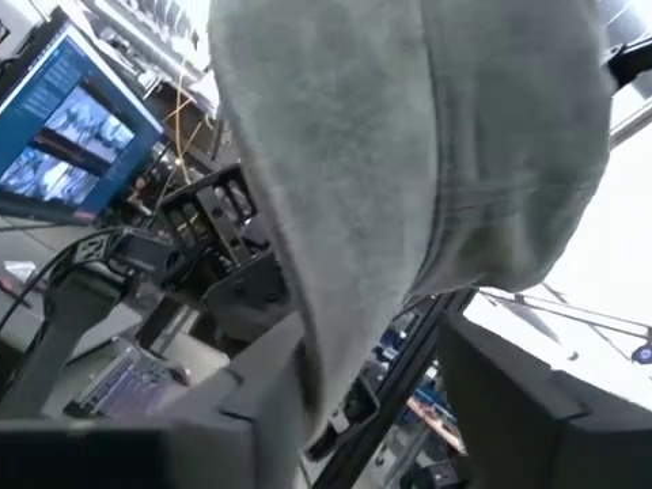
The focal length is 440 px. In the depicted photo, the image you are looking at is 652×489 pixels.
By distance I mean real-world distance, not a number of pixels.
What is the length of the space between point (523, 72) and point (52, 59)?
0.942 m

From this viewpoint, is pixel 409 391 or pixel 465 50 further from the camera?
pixel 409 391

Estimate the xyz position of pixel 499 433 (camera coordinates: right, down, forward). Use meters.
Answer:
(0.029, 0.032, 0.073)

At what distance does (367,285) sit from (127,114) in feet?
4.201

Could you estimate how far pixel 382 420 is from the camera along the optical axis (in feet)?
1.895

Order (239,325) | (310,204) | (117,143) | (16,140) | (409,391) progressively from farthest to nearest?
(117,143) → (16,140) → (409,391) → (239,325) → (310,204)

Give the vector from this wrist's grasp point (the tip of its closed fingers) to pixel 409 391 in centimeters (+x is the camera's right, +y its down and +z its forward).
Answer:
(10.0, 17.6, 47.2)

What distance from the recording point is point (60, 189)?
45.89 inches

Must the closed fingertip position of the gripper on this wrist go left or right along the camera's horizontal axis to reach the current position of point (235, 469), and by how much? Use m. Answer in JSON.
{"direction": "left", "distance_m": 0.022}

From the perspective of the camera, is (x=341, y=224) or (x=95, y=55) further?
(x=95, y=55)

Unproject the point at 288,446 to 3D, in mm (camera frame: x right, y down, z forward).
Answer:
(-7, 36, 79)

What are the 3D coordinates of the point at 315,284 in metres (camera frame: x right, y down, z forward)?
(-0.002, 0.009, 0.094)

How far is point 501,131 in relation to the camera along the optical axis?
4.20 inches

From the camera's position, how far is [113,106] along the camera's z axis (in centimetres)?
111.3

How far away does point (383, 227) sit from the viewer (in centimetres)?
10.4

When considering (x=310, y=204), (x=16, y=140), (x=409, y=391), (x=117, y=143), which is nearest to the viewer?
(x=310, y=204)

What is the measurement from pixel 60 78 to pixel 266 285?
2.820 ft

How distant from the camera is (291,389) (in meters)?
0.078

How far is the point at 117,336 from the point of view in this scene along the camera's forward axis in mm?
1233

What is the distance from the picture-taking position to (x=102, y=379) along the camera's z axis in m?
0.999

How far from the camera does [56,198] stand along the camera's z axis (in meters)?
1.178

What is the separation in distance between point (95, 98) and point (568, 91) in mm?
1122

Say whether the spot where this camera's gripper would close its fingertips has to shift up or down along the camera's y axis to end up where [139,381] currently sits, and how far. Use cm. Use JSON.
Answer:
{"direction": "down", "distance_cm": 32.6}

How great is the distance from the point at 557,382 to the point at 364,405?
24.4 cm

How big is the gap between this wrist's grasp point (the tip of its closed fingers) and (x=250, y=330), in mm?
131

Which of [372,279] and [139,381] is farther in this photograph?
[139,381]

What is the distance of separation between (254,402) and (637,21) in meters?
1.989
